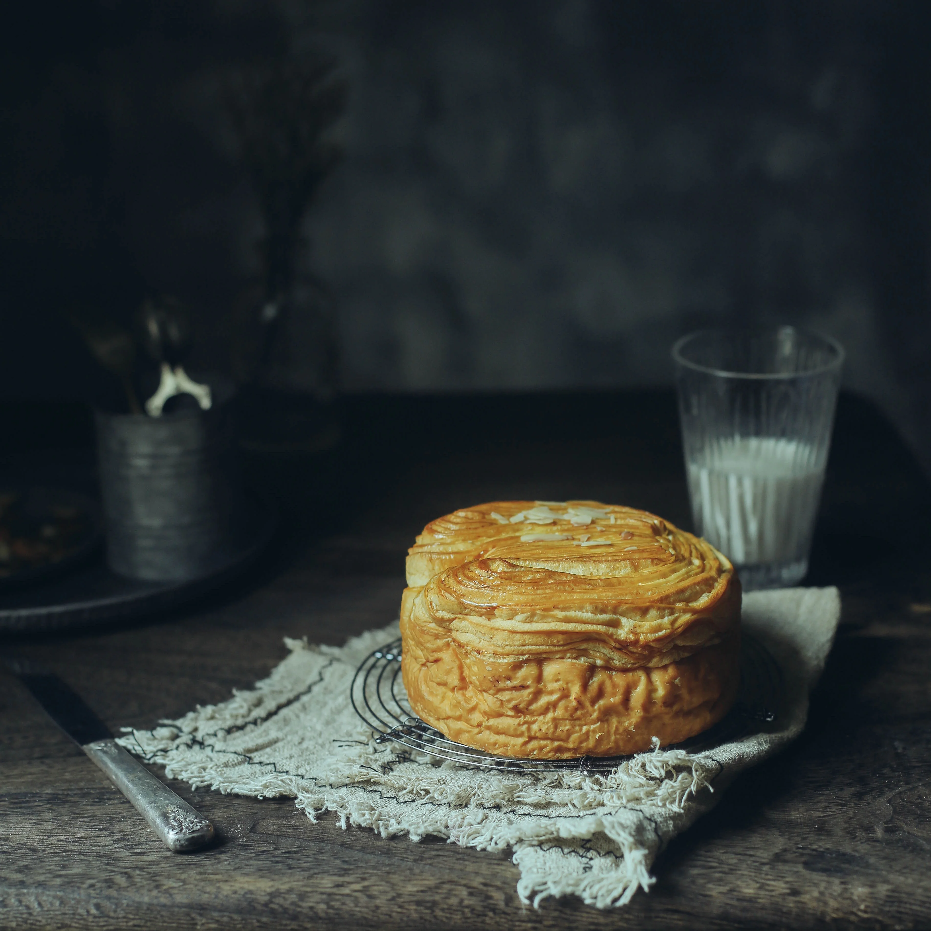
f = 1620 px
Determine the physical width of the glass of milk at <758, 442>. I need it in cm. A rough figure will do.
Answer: 8cm
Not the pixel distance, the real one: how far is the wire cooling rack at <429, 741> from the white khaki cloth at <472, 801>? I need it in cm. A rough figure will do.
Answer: 5cm
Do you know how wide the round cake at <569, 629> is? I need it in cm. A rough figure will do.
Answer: 15cm
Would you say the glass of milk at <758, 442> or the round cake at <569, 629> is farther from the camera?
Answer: the glass of milk
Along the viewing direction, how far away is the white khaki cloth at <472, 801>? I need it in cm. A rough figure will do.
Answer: 72cm
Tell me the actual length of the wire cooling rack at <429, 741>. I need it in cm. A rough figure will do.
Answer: 20cm
